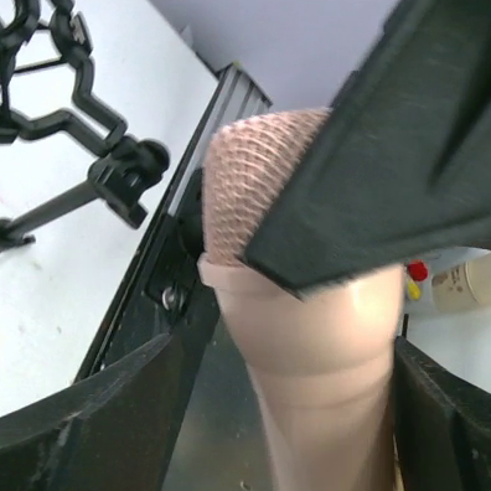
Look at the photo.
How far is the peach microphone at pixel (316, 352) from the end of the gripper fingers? Distance is 2 inches.
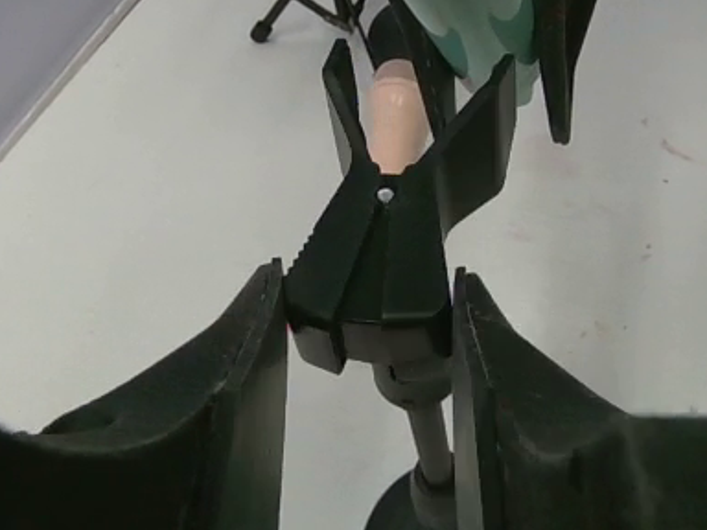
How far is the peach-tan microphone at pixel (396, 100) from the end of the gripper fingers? Distance is 16 inches.
